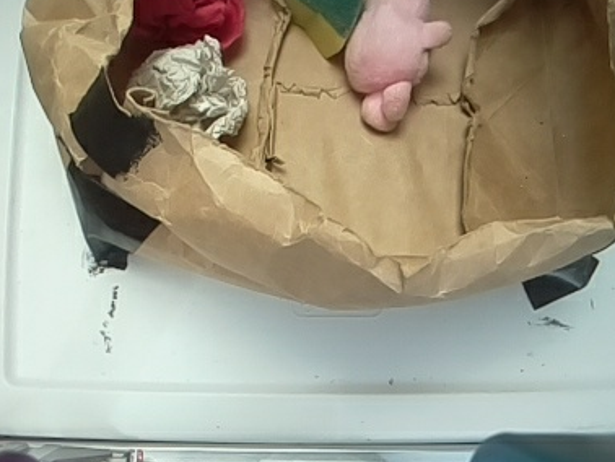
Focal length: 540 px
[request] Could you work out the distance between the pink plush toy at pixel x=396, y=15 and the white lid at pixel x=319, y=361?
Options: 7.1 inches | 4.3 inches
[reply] 7.1 inches
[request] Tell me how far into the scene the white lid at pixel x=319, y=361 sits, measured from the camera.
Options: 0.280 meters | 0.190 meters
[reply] 0.280 meters
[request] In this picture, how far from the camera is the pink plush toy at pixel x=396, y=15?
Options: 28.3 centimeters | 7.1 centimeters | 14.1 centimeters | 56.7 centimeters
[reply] 28.3 centimeters
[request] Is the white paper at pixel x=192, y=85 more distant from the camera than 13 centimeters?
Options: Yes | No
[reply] Yes
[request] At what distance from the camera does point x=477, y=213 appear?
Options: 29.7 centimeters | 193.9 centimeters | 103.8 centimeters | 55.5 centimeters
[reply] 29.7 centimeters
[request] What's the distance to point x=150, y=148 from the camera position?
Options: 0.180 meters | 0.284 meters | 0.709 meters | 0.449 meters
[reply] 0.180 meters
